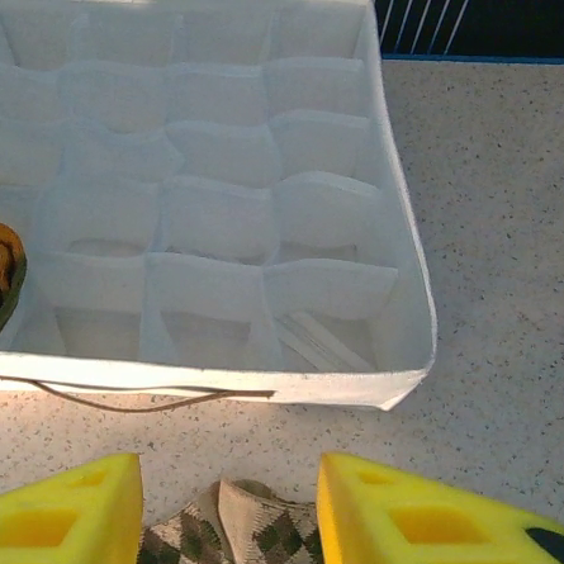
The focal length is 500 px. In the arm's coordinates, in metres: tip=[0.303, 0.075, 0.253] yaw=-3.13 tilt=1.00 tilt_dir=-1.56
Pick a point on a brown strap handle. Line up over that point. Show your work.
Brown strap handle: at (84, 402)
Where the gripper would land: (231, 552)
Gap right in the picture ≈ -0.100 m
Gap up in the picture ≈ 0.094 m
Picture right, in the arm's axes = (cos(yaw), sin(yaw)) = (cos(-3.13), sin(-3.13)) = (-1.000, -0.012)
Picture up, in the arm's axes = (-sin(yaw), cos(yaw)) = (0.012, -1.000)
Move = gap right * picture right + gap up * picture up = -0.100 * (-1.000, -0.012) + 0.094 * (0.012, -1.000) = (0.101, -0.093) m
Goal = tip + move = (0.303, 0.075) + (0.101, -0.093) = (0.404, -0.018) m
Distance to move = sqrt(0.101^2 + (-0.093)^2) = 0.137 m
Lined up already (within 0.02 m)? 0.137 >= 0.02, so no
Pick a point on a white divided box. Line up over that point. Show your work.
White divided box: at (185, 152)
Where the gripper would land: (231, 552)
Gap right in the picture ≈ -0.028 m
Gap up in the picture ≈ 0.249 m
Picture right, in the arm's axes = (cos(yaw), sin(yaw)) = (cos(-3.13), sin(-3.13)) = (-1.000, -0.012)
Picture up, in the arm's axes = (-sin(yaw), cos(yaw)) = (0.012, -1.000)
Move = gap right * picture right + gap up * picture up = -0.028 * (-1.000, -0.012) + 0.249 * (0.012, -1.000) = (0.031, -0.249) m
Goal = tip + move = (0.303, 0.075) + (0.031, -0.249) = (0.334, -0.174) m
Distance to move = sqrt(0.031^2 + (-0.249)^2) = 0.251 m
Lined up already (within 0.02 m)? 0.251 >= 0.02, so no
